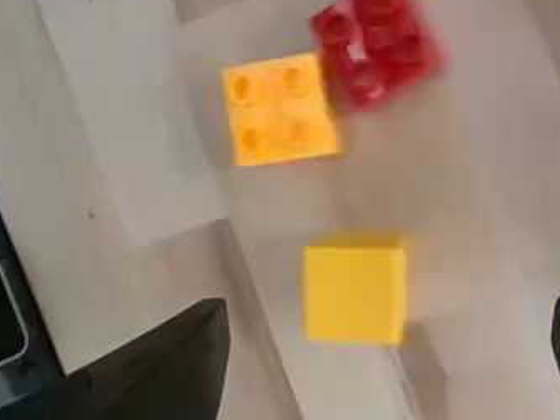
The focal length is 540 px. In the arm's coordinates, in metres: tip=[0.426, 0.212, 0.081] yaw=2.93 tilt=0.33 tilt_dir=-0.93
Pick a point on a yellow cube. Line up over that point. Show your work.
Yellow cube: at (353, 293)
Spot straight below the gripper: (435, 245)
Offset right in the image ≈ -0.022 m
Offset up in the image ≈ -0.011 m
Image right, in the arm's axes = (cos(yaw), sin(yaw)) = (cos(2.93), sin(2.93)) = (-0.978, 0.210)
Image up, in the arm's axes = (-sin(yaw), cos(yaw)) = (-0.210, -0.978)
Move = offset right × image right + offset up × image up = -0.022 × (-0.978, 0.210) + (-0.011) × (-0.210, -0.978) = (0.024, 0.006) m
New position = tip + move = (0.426, 0.212) + (0.024, 0.006) = (0.450, 0.218) m
Distance to move = √(0.024² + 0.006²) = 0.025 m
Lined up already (within 0.02 m)? 0.025 ≥ 0.02, so no
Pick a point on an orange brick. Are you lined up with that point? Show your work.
Orange brick: at (281, 111)
Spot straight below the gripper: (435, 245)
Offset right in the image ≈ -0.048 m
Offset up in the image ≈ 0.045 m
Image right, in the arm's axes = (cos(yaw), sin(yaw)) = (cos(2.93), sin(2.93)) = (-0.978, 0.210)
Image up, in the arm's axes = (-sin(yaw), cos(yaw)) = (-0.210, -0.978)
Move = offset right × image right + offset up × image up = -0.048 × (-0.978, 0.210) + 0.045 × (-0.210, -0.978) = (0.037, -0.054) m
New position = tip + move = (0.426, 0.212) + (0.037, -0.054) = (0.463, 0.158) m
Distance to move = √(0.037² + (-0.054)²) = 0.065 m
Lined up (within 0.02 m)? 0.065 ≥ 0.02, so no
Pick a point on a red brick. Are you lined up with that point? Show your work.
Red brick: at (378, 35)
Spot straight below the gripper: (435, 245)
Offset right in the image ≈ -0.016 m
Offset up in the image ≈ 0.066 m
Image right, in the arm's axes = (cos(yaw), sin(yaw)) = (cos(2.93), sin(2.93)) = (-0.978, 0.210)
Image up, in the arm's axes = (-sin(yaw), cos(yaw)) = (-0.210, -0.978)
Move = offset right × image right + offset up × image up = -0.016 × (-0.978, 0.210) + 0.066 × (-0.210, -0.978) = (0.002, -0.068) m
New position = tip + move = (0.426, 0.212) + (0.002, -0.068) = (0.428, 0.144) m
Distance to move = √(0.002² + (-0.068)²) = 0.068 m
Lined up (within 0.02 m)? 0.068 ≥ 0.02, so no
